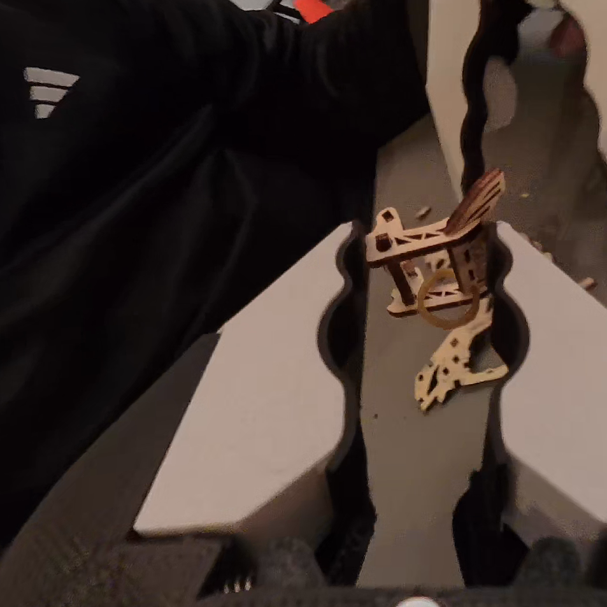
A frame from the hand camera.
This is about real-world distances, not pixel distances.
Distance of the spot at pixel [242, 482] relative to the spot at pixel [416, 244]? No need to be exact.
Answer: Around 9 cm.
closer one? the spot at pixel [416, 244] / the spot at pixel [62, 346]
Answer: The spot at pixel [416, 244].
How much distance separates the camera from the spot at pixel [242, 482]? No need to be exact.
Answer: 7 cm or so.
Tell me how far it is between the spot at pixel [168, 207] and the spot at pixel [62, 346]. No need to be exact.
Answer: Roughly 10 cm in a straight line.
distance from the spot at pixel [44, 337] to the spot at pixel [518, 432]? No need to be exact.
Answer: 29 cm or so.
